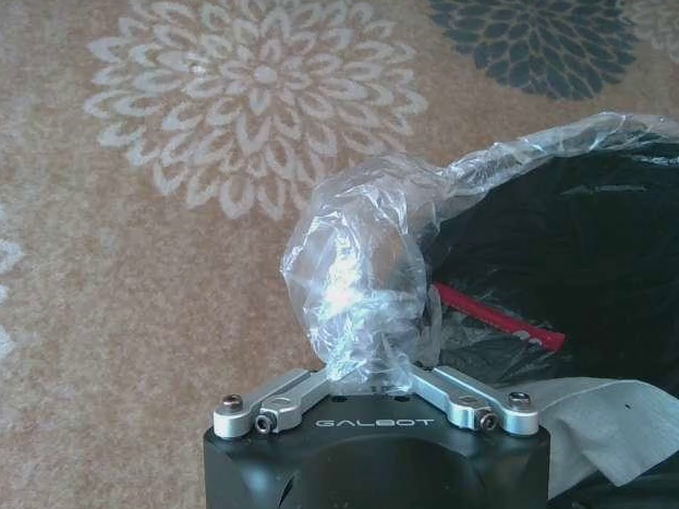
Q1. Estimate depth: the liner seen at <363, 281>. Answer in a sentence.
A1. The z-distance from the camera to the liner seen at <363, 281> is 14.4 centimeters.

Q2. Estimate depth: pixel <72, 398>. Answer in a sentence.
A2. The z-distance from the camera to pixel <72, 398> is 40.9 centimeters.

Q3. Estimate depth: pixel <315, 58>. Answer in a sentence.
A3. The z-distance from the camera to pixel <315, 58> is 61.8 centimeters.

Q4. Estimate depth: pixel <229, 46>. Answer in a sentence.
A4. The z-distance from the camera to pixel <229, 46> is 60.2 centimeters.

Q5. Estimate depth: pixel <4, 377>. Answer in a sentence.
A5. The z-distance from the camera to pixel <4, 377> is 40.7 centimeters.

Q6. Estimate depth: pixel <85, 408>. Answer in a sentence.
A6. The z-distance from the camera to pixel <85, 408> is 40.8 centimeters.

